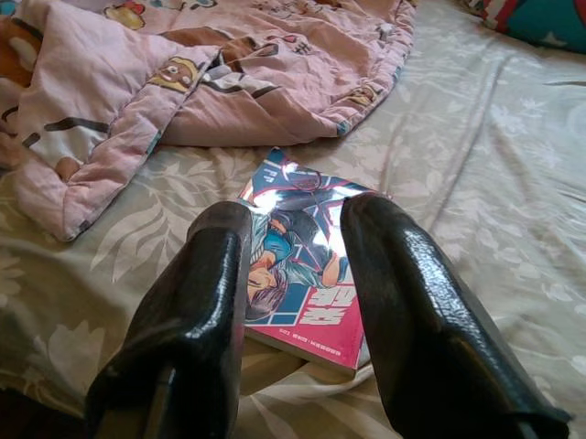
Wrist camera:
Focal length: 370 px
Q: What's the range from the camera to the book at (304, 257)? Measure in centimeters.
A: 32.2
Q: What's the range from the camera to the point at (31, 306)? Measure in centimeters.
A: 30.3
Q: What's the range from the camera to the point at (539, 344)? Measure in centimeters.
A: 29.0
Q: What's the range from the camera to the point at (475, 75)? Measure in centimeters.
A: 71.2
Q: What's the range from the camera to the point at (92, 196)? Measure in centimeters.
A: 33.0
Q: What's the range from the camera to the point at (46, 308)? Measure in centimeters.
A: 30.1
